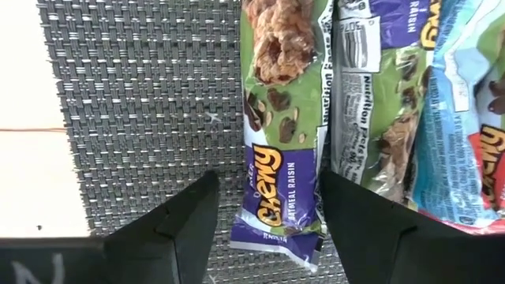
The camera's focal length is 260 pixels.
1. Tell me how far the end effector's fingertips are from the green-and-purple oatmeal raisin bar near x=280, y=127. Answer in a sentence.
Measured from the fingertips, the green-and-purple oatmeal raisin bar near x=280, y=127 is 33 mm away.
